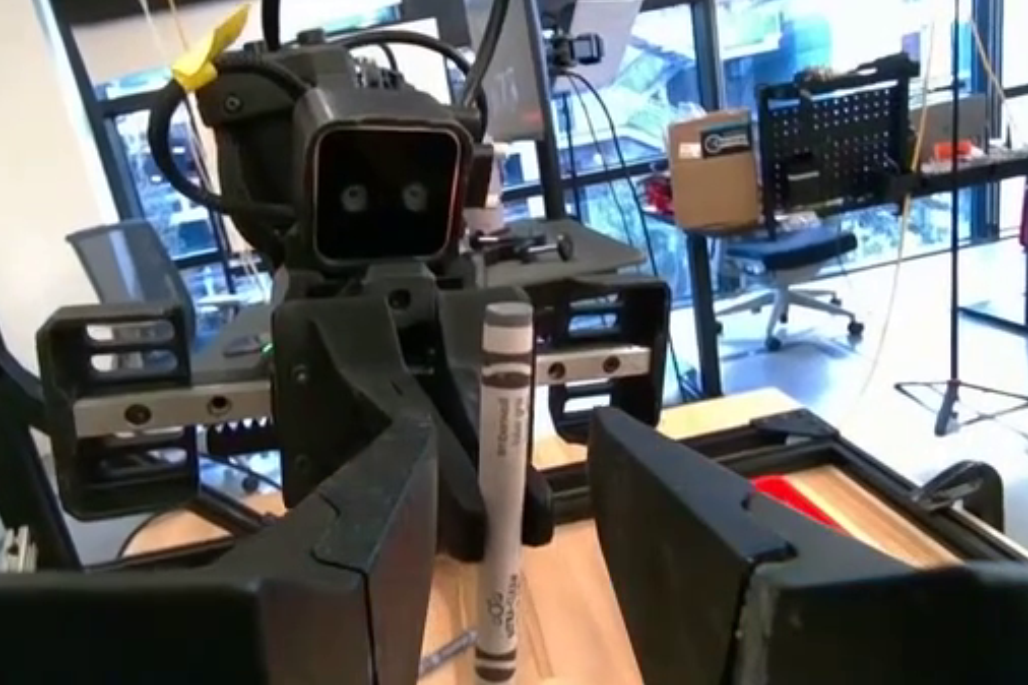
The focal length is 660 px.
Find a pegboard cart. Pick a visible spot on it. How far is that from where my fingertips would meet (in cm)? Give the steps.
Where the fingertips would meet: pixel (524, 432), depth ~ 10.9 cm
Pegboard cart: pixel (833, 141), depth ~ 203.7 cm
Ahead = object depth - fingertip depth = 203.7 - 10.9 = 192.8 cm
Right of the fingertips ~ 115.4 cm
Down from the fingertips ~ -57.7 cm
Straight-line distance = sqrt(ahead**2 + right**2 + down**2) = sqrt(192.8**2 + 115.4**2 + (-57.7)**2) = 232.0 cm
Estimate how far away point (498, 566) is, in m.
0.124
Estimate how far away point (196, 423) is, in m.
0.176
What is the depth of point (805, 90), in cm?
198.8
